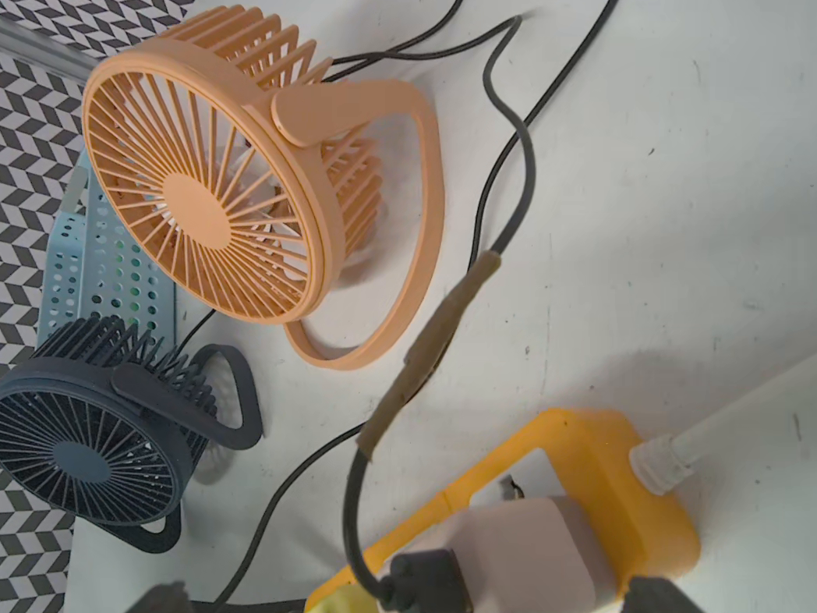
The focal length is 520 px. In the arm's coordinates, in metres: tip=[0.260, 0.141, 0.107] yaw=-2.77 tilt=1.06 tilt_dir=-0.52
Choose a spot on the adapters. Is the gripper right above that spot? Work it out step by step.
Adapters: pixel (528, 542)
Where the gripper would land: (460, 572)
Gap right in the image ~ 0.006 m
Gap up in the image ~ 0.005 m
Image right, in the arm's axes = (cos(yaw), sin(yaw)) = (cos(-2.77), sin(-2.77)) = (-0.932, -0.363)
Image up, in the arm's axes = (-sin(yaw), cos(yaw)) = (0.363, -0.932)
Move = gap right * image right + gap up * image up = 0.006 * (-0.932, -0.363) + 0.005 * (0.363, -0.932) = (-0.004, -0.007) m
Goal = tip + move = (0.260, 0.141) + (-0.004, -0.007) = (0.256, 0.134) m
Length of the move = sqrt((-0.004)**2 + (-0.007)**2) = 0.008 m
Lined up (within 0.02 m)? 0.008 < 0.02, so yes
